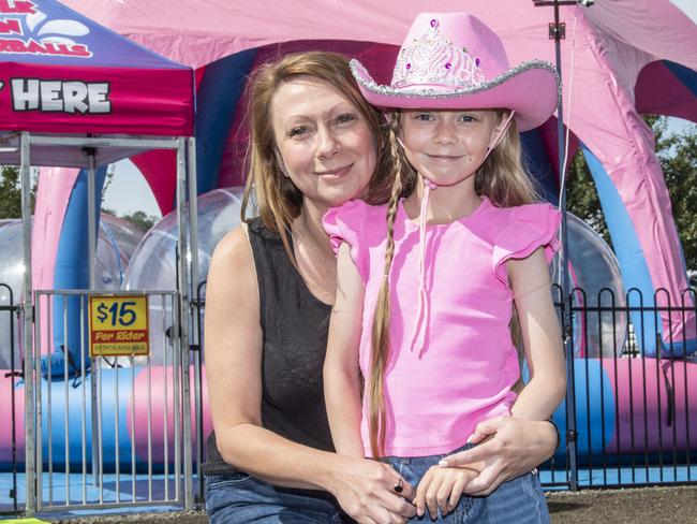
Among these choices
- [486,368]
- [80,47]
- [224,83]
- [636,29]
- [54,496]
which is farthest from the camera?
[224,83]

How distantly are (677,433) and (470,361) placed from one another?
800cm

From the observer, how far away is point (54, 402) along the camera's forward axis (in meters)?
9.60

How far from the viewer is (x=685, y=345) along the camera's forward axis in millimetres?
9750

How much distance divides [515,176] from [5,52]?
5.09m

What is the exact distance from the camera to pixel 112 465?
378 inches

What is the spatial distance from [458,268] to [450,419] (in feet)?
0.95

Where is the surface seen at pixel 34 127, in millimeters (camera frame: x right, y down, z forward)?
(-1872, -803, 6727)

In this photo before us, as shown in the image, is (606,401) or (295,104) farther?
(606,401)

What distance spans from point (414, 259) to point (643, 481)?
7518 mm

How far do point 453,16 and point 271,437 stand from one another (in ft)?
3.03

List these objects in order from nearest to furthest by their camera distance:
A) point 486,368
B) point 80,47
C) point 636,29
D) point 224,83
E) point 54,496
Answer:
point 486,368, point 80,47, point 54,496, point 636,29, point 224,83

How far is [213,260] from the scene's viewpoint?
2.45 meters

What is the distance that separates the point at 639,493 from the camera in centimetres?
849

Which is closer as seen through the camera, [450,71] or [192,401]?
[450,71]

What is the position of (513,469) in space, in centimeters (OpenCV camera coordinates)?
(30, 38, 205)

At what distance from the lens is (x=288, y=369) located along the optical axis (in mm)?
2346

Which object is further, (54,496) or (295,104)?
(54,496)

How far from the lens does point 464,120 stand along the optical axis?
2.27 m

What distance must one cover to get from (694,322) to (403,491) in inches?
332

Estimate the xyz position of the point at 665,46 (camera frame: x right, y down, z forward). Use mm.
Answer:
(3429, -2327, 12195)

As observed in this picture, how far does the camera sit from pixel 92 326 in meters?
7.16

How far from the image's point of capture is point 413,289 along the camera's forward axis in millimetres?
2184
